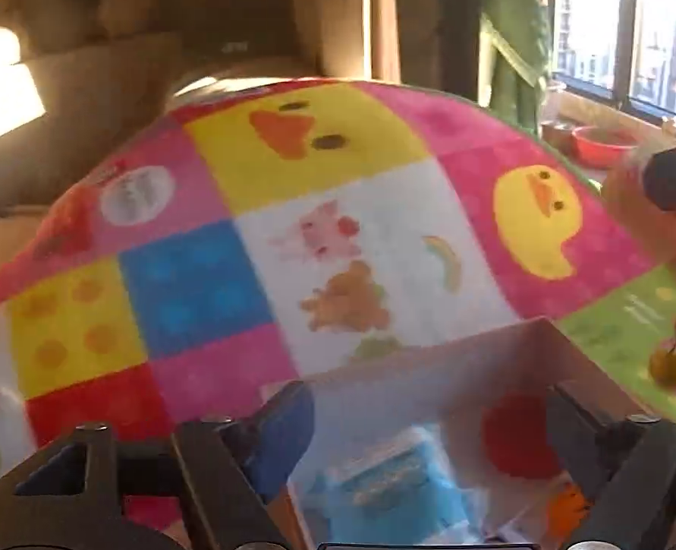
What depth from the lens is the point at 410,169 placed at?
1.669 ft

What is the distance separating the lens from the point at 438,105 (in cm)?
57.6

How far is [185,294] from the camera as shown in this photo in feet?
1.356

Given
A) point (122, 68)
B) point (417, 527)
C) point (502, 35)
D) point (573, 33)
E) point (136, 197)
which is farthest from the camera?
point (573, 33)

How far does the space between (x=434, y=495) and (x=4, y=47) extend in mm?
1085

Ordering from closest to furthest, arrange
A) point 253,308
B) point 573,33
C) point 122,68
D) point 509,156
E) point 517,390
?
point 517,390 < point 253,308 < point 509,156 < point 122,68 < point 573,33

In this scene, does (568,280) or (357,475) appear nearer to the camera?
(357,475)

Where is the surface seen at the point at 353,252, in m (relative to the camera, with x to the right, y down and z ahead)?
(0.013, -0.018, 0.461)

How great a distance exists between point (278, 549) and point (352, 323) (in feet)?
1.211

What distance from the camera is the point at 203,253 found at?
0.434 m

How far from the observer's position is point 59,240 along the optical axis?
1.437ft

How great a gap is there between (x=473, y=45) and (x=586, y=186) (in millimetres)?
620

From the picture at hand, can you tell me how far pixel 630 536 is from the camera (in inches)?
2.35

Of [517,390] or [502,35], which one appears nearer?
[517,390]

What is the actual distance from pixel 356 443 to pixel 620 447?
271 millimetres

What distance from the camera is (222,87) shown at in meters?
0.771

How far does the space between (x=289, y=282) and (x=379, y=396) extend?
13.2 centimetres

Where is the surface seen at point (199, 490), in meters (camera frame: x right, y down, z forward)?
(-0.021, 0.031, 0.078)

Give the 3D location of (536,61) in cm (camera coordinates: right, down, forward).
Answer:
(50.3, -55.7, 133.4)

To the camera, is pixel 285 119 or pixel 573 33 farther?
pixel 573 33

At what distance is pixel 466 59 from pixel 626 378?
857mm

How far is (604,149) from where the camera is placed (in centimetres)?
223.1

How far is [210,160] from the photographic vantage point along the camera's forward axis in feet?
1.632
